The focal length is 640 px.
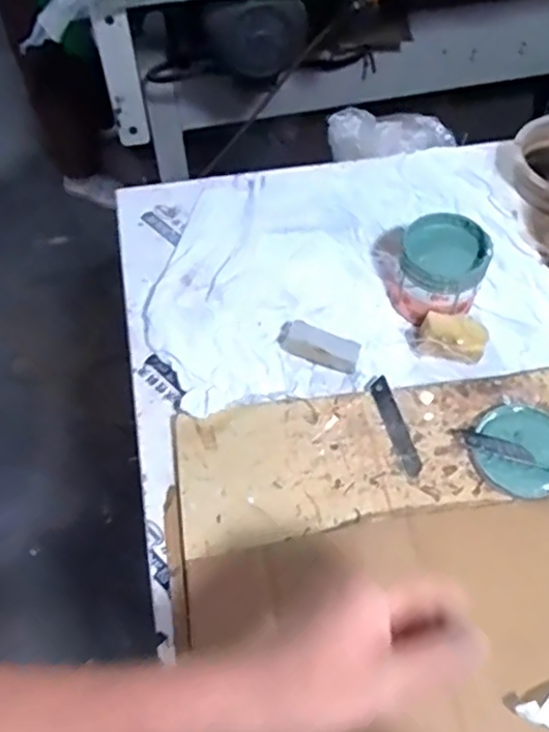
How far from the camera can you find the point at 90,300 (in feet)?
5.860

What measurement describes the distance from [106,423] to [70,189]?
2.737ft

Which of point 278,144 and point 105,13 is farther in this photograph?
point 278,144

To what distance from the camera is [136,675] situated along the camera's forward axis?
305 millimetres

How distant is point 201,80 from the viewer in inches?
58.12

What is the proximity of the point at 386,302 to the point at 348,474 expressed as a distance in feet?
0.656

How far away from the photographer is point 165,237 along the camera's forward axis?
27.90 inches

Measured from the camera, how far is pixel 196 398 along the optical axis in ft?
1.871

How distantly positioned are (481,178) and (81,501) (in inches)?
42.72

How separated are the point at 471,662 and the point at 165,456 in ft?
1.068

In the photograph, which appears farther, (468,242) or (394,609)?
(468,242)

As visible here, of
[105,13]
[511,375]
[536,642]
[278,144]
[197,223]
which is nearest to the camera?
[536,642]

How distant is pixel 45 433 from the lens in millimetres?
1527

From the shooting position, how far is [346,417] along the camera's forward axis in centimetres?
56.1

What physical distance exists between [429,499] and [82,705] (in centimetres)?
31.9

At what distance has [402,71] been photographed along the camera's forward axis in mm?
1612

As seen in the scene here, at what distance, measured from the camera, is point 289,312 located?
63.5cm

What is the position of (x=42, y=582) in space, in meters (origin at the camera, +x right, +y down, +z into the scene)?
(-0.504, 0.473, 1.345)

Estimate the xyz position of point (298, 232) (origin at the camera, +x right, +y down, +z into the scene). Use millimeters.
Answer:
(25, -136, 691)

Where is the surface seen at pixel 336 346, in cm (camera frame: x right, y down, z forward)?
(5.6, -1.5, 59.9)

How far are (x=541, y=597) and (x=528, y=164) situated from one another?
0.476 metres

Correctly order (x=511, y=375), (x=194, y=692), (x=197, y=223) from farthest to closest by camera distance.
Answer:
1. (x=197, y=223)
2. (x=511, y=375)
3. (x=194, y=692)

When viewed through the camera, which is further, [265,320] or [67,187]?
[67,187]
